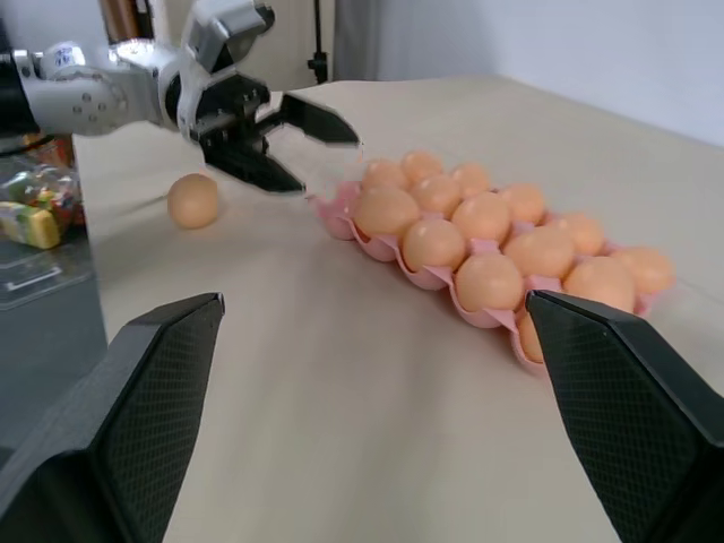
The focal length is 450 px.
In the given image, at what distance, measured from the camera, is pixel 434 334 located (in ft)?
0.936

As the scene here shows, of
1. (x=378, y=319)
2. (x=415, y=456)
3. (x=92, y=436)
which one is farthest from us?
(x=378, y=319)

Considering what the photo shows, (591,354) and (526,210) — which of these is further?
(526,210)

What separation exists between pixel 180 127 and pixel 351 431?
240 mm

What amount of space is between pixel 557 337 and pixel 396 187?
26.9 cm

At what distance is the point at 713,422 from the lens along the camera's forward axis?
57 millimetres

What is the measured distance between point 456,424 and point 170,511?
0.179 meters

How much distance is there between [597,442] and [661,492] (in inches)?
0.57

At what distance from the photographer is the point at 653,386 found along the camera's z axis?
6.3cm

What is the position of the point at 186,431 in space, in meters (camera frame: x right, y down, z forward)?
(-0.030, 0.029, 0.079)

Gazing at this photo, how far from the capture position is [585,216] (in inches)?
12.44

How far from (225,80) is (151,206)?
6.71 inches

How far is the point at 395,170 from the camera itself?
0.367 m

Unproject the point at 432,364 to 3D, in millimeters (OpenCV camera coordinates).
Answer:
(45, 55, 263)

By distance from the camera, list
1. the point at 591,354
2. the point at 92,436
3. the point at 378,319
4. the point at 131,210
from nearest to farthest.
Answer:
the point at 92,436
the point at 591,354
the point at 378,319
the point at 131,210

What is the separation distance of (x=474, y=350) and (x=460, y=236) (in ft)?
0.257

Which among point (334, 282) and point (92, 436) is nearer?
point (92, 436)

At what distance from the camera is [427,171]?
386 millimetres

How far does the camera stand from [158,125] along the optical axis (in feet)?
1.121

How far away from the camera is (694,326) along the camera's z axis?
298 millimetres

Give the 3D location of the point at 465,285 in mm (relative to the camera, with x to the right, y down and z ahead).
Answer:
(68, 9, 275)

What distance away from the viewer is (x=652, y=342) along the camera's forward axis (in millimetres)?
70

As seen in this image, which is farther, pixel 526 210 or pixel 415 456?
pixel 526 210
